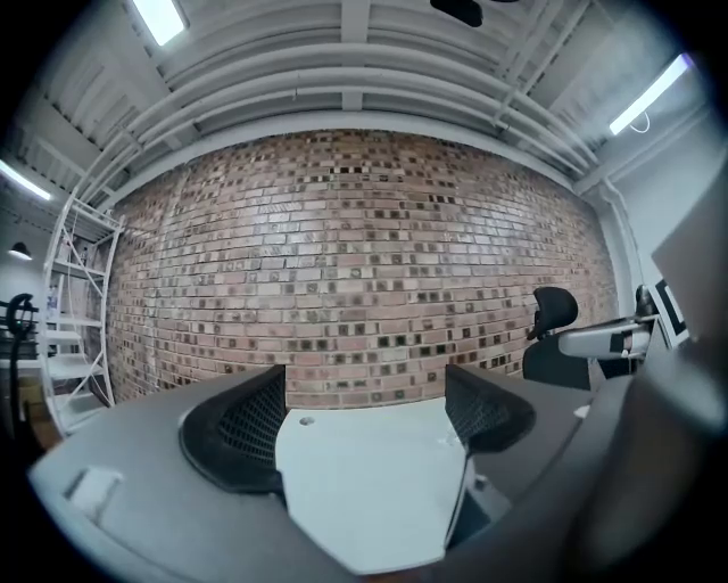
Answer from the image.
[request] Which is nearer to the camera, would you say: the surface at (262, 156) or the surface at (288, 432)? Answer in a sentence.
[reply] Depth-wise, of the surface at (262, 156) and the surface at (288, 432), the nearer is the surface at (288, 432).
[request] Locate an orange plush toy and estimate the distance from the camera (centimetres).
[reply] This image doesn't seem to have an orange plush toy in it.
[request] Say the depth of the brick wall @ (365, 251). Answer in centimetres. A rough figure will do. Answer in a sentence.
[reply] The distance from the camera to the brick wall @ (365, 251) is 74 centimetres.
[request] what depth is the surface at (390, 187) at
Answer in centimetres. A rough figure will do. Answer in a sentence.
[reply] From where the picture was taken, the surface at (390, 187) is about 82 centimetres away.
